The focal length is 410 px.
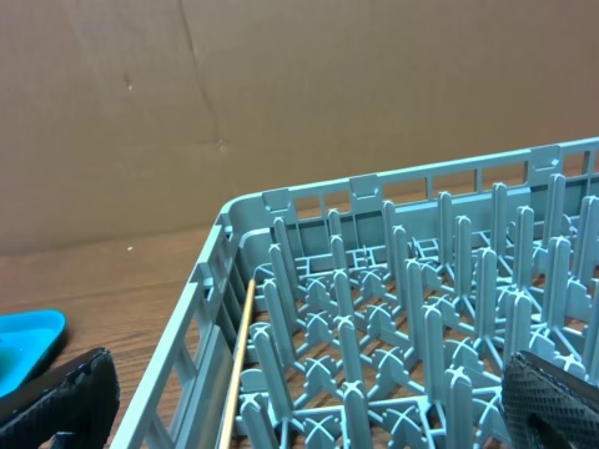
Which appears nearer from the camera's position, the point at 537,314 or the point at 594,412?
the point at 594,412

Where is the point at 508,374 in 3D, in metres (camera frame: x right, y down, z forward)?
(0.048, 0.035, 0.092)

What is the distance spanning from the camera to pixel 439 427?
262mm

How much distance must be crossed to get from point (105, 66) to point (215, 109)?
0.155 metres

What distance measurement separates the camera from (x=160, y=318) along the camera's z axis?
44.8 cm

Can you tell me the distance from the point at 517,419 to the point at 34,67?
2.210 feet

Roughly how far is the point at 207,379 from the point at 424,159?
0.458 m

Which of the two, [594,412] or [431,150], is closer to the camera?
[594,412]

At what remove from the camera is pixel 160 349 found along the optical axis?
23.9 centimetres

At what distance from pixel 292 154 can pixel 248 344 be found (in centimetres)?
33.3

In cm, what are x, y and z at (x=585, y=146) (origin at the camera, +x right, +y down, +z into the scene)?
(28.8, -7.9, 39.7)

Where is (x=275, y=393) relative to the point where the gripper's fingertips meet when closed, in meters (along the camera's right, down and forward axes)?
(-0.018, 0.077, 0.171)

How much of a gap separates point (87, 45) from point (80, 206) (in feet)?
0.814

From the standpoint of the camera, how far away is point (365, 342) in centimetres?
34.0

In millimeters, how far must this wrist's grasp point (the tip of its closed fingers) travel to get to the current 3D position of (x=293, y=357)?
240

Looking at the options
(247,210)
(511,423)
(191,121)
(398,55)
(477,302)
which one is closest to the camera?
(511,423)

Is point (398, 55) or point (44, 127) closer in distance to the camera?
point (398, 55)

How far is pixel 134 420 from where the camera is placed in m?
0.195

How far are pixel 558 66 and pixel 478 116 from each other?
119 mm

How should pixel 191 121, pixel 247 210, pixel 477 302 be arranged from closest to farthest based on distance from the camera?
pixel 477 302 < pixel 247 210 < pixel 191 121

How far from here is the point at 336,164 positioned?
0.610 m

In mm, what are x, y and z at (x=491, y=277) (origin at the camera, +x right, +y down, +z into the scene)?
(145, 40, 301)

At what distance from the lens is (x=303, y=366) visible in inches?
12.75

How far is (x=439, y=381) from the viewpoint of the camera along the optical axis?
0.258 m

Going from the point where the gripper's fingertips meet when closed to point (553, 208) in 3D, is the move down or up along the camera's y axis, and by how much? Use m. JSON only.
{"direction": "up", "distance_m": 0.051}

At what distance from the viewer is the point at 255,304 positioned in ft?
1.345

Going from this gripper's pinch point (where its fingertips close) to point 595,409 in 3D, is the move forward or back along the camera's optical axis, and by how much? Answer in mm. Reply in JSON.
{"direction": "back", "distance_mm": 30}
